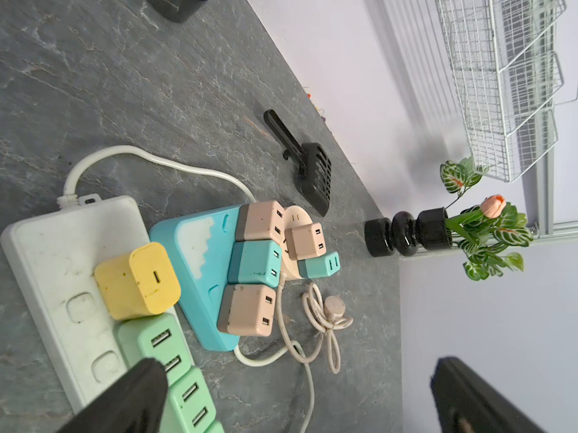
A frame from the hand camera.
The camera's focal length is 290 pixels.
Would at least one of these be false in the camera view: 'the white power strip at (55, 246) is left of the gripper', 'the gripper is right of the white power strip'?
no
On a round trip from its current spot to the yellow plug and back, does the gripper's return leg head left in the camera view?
no
